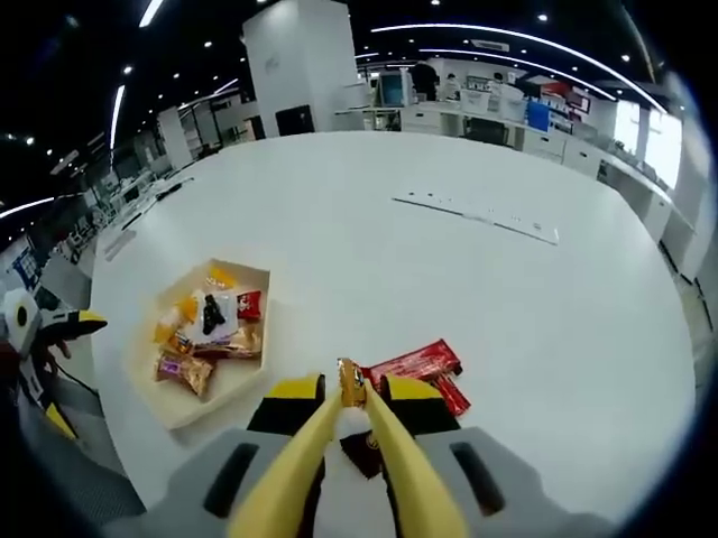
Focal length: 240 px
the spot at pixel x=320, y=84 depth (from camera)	211.7 centimeters
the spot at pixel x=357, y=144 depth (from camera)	74.9 centimeters
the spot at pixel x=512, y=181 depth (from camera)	43.6 centimeters
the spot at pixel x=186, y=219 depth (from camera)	50.2 centimeters
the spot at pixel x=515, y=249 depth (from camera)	27.3 centimeters
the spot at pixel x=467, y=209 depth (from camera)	35.6 centimeters
